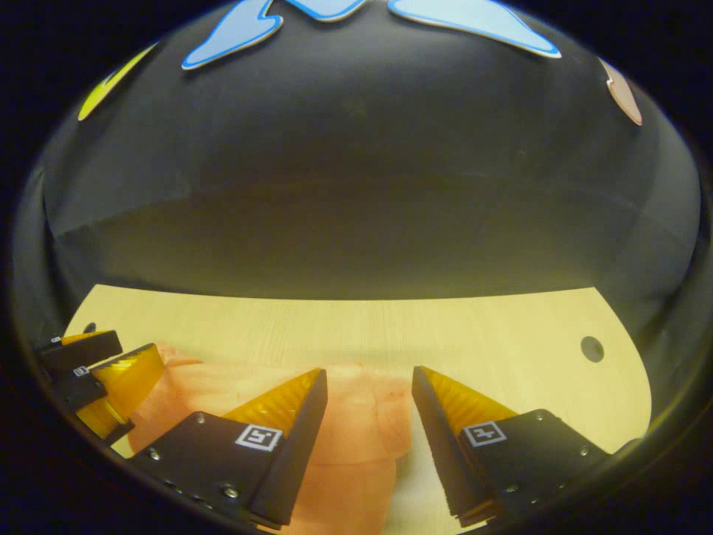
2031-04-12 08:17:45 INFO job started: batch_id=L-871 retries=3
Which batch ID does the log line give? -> The batch ID is L-871.
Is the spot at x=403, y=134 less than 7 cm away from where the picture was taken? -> No
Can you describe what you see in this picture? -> A fisheye view shows black and amber gripper fingers over a pale wooden table with an orange-pink cloth on it, in front of a dark backdrop with colourful cut-out shapes along the top.
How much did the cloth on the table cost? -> I can't tell its price from the photo.
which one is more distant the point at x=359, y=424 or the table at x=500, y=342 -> The table
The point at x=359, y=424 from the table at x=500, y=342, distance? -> 25.1 cm
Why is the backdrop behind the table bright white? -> It isn't white; it's black.
